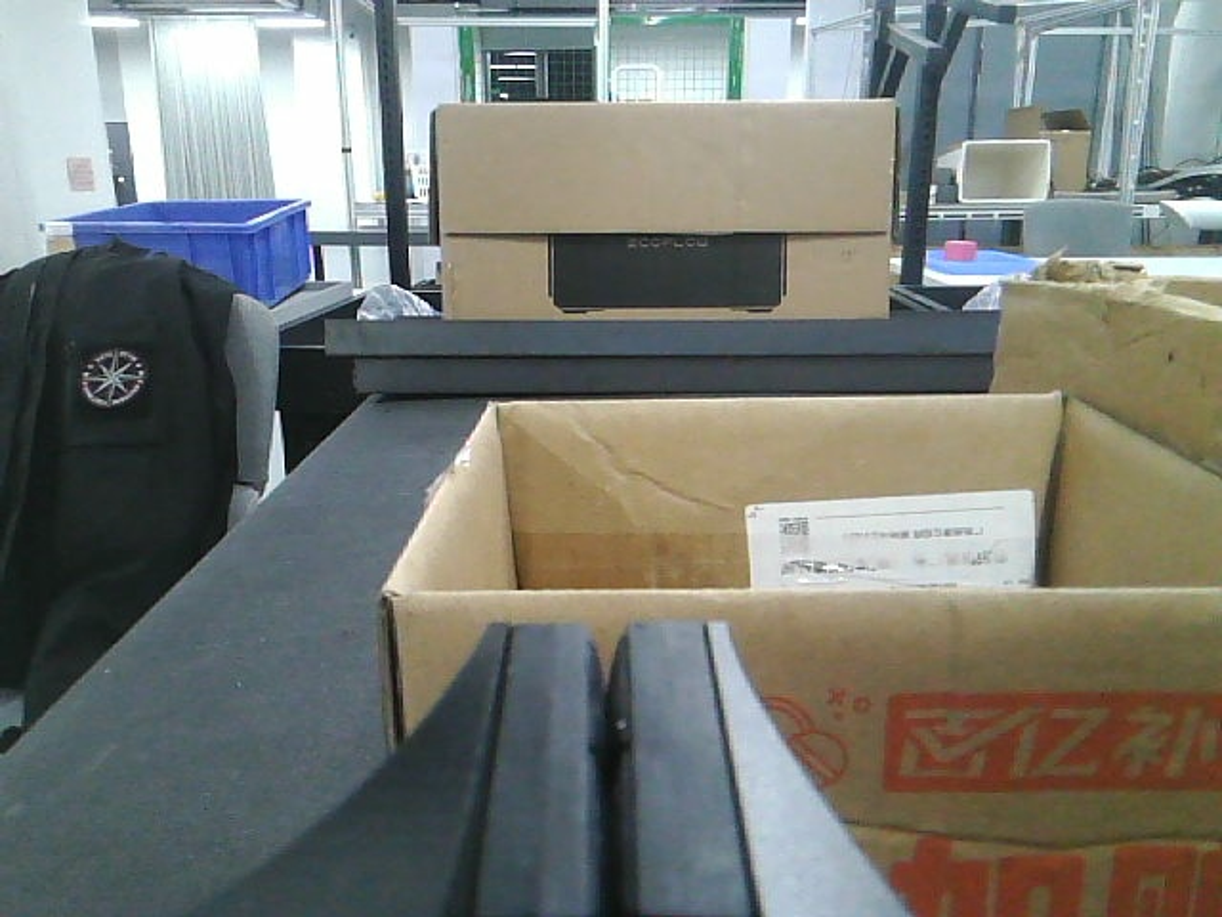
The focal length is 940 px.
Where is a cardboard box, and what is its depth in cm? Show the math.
Location: (659, 209)
Edge pixels: (440, 212), (890, 209)
Size in the image = √((890 - 440)² + (212 - 209)²) = 450 px
True size ≈ 46.8 cm
Depth = focal length × true size / size in the image = 940 × 46.8 / 450 = 97.8 cm
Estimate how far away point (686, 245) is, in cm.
98.2
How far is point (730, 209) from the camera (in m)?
0.972
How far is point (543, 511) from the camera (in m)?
0.357
